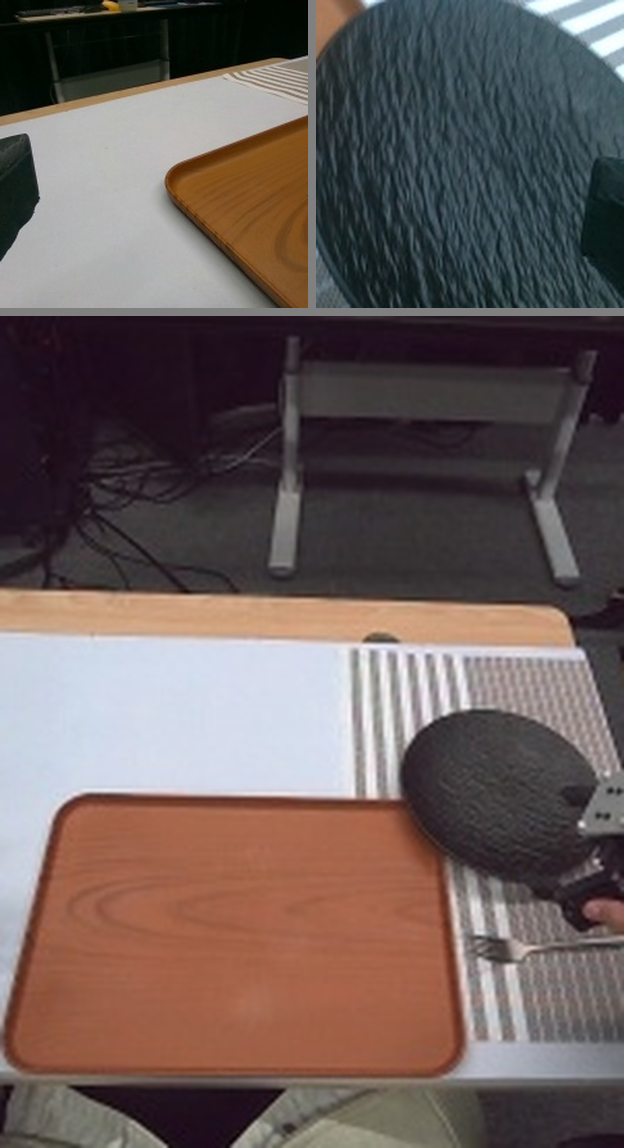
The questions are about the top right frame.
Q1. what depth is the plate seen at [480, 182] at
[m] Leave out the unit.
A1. 0.225

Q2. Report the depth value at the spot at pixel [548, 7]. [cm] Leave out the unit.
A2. 33.5

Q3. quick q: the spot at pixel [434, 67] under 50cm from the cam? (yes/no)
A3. yes

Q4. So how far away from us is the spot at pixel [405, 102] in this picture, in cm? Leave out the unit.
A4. 21.8

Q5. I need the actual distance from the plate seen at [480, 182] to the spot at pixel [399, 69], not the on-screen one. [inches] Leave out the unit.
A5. 2.7

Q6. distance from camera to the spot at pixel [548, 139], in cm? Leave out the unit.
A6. 25.9

